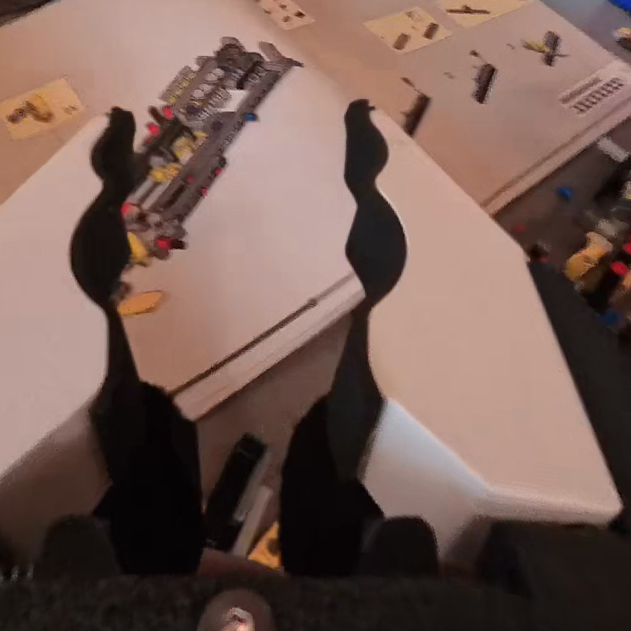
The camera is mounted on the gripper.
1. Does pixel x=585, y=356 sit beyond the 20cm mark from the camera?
No
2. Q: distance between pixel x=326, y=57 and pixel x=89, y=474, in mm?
About 303mm, straight-line.
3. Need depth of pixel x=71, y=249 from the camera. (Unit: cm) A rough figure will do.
9cm or so.
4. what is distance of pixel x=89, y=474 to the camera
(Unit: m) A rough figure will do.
0.07m from the camera.
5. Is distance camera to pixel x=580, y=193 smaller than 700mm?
Yes
